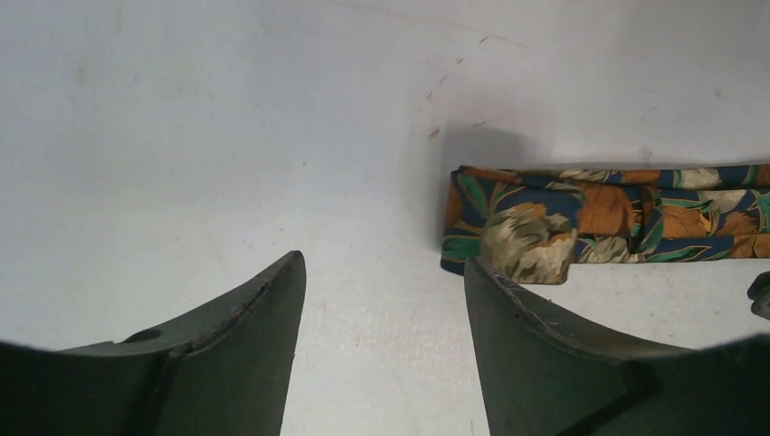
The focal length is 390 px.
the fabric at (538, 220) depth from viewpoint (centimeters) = 19.4
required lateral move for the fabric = right
